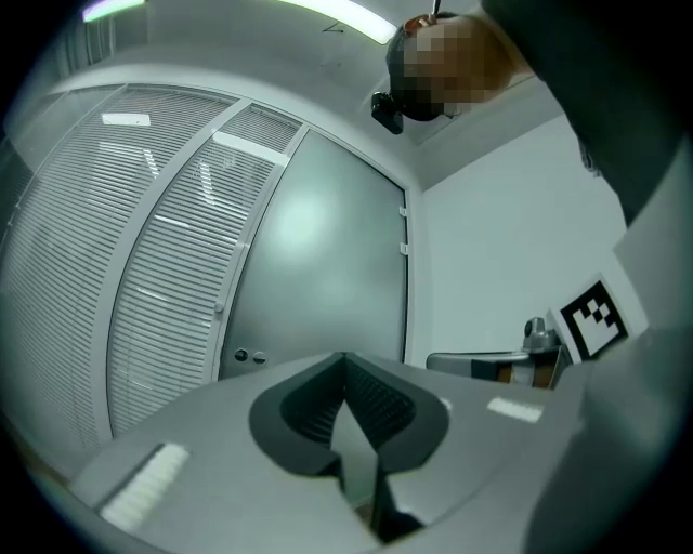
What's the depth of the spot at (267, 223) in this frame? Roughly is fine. 58 centimetres
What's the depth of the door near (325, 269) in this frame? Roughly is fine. 68 centimetres
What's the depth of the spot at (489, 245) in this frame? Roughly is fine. 72 centimetres
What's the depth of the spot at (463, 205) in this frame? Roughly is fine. 90 centimetres
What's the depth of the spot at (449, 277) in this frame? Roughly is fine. 89 centimetres
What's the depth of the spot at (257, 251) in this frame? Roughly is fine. 54 centimetres
